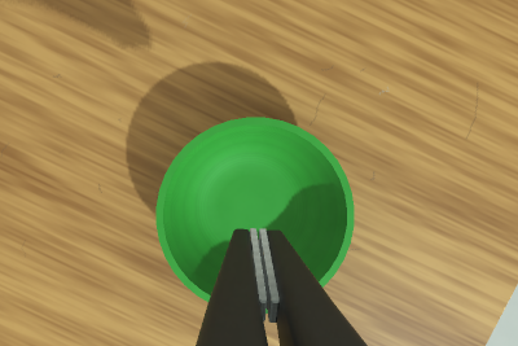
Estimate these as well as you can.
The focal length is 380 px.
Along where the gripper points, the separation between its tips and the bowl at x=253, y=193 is 0.06 m.
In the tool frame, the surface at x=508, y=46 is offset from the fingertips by 0.12 m to the right, 0.04 m up and 0.09 m forward.
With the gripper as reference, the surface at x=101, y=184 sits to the left.
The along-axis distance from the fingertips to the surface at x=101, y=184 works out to 0.07 m.
